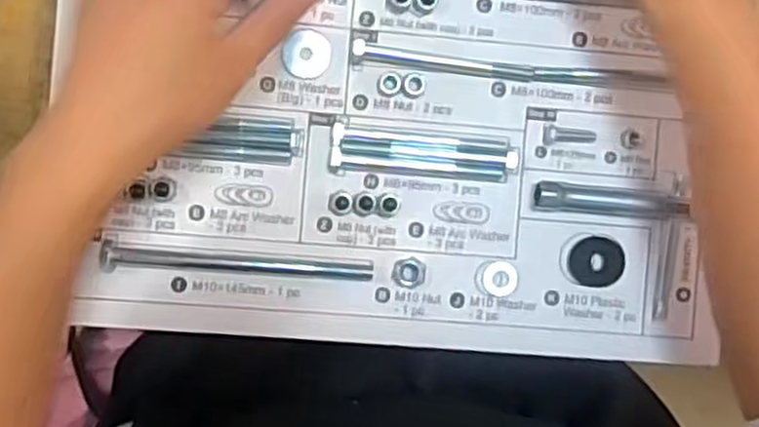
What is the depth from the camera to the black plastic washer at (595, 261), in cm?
45.1
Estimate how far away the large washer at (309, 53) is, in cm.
44.0
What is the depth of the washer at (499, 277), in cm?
44.7
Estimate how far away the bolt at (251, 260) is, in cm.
43.3
